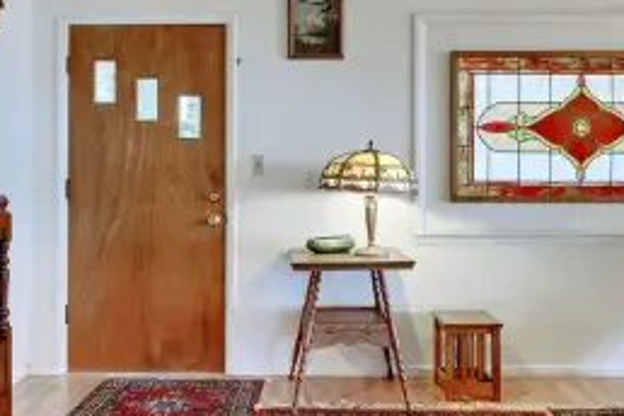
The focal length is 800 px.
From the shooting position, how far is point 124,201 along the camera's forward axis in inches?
172

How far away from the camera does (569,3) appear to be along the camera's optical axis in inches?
168

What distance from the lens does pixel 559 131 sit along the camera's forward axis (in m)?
4.32

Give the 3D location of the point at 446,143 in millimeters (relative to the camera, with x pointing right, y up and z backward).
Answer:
(734, 358, -4337)

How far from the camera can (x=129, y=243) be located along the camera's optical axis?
4.38 meters

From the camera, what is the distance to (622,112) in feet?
14.1

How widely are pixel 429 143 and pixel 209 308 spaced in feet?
4.88

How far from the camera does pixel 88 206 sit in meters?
4.37

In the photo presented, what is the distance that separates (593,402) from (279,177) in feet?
6.35

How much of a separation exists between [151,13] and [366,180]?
1533 mm

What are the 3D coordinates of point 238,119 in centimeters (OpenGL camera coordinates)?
(-40, 49, -432)

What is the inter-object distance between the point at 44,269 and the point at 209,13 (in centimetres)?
165

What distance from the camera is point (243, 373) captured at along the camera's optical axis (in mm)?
4418

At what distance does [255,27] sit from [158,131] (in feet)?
2.54

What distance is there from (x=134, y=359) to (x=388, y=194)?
5.36 ft

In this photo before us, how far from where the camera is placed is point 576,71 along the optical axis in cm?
429

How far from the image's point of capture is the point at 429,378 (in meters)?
4.38

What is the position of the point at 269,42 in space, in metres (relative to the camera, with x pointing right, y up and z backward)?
(-0.23, 0.91, -4.30)
